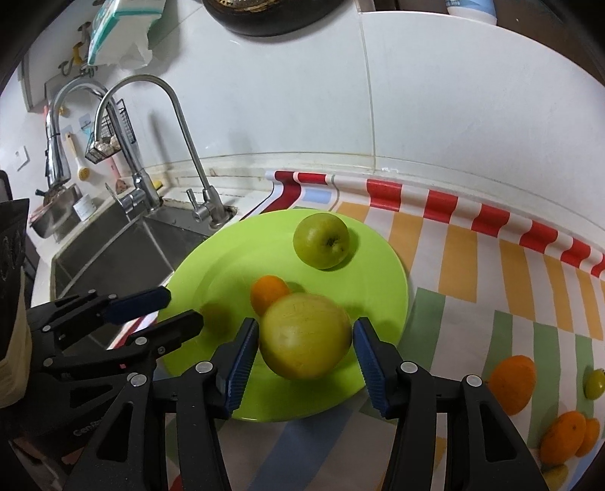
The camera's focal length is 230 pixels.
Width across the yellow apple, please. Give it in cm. 4.6
